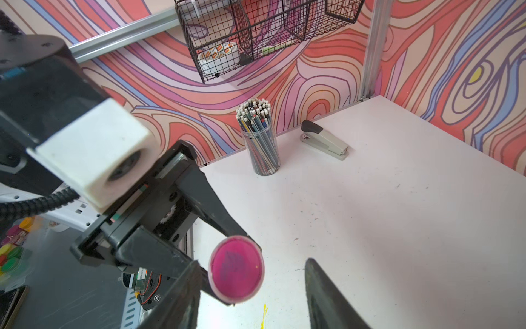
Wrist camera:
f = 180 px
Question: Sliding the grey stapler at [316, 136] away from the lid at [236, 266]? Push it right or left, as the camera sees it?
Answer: Right

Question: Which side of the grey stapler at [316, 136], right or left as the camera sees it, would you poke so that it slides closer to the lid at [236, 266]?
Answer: Right

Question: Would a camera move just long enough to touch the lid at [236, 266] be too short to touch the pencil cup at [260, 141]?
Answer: Yes

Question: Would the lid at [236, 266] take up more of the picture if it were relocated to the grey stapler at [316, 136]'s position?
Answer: No

